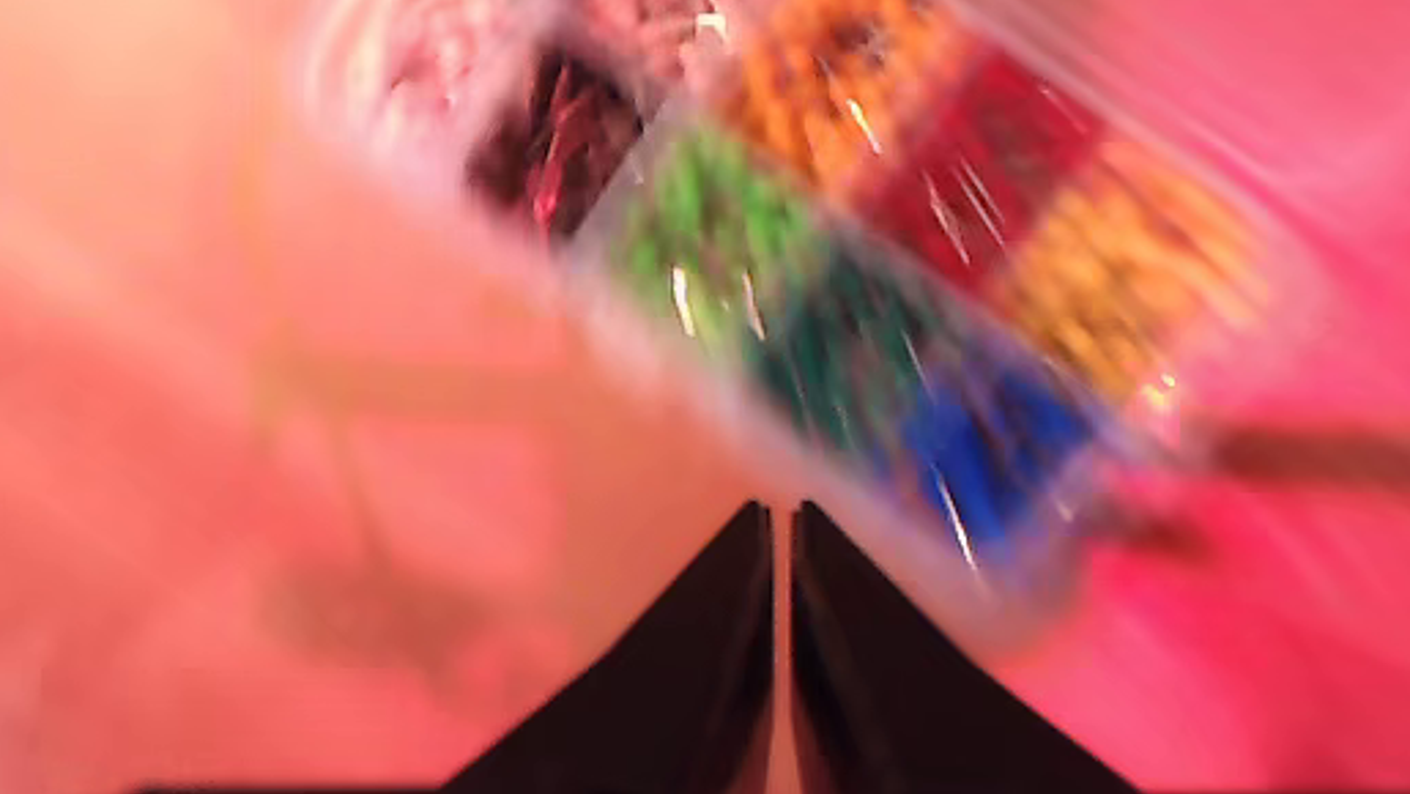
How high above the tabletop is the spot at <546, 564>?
It's 0 mm up.

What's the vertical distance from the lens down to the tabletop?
It's 178 mm up.

